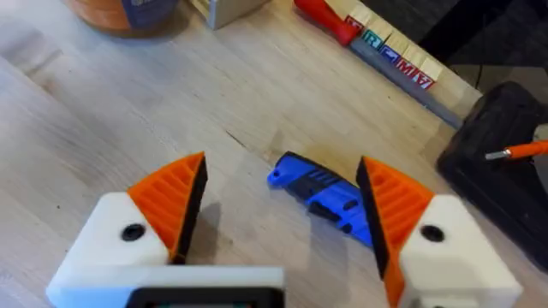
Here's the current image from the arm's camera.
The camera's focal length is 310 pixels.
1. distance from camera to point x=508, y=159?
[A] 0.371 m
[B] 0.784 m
A
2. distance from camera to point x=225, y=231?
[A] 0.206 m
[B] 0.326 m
B
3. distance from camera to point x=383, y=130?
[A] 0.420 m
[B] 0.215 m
A
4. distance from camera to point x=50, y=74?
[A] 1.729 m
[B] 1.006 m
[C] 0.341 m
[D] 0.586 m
C
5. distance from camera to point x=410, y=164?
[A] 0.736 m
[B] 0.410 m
B
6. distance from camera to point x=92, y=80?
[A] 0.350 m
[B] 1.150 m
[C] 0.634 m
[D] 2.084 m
A
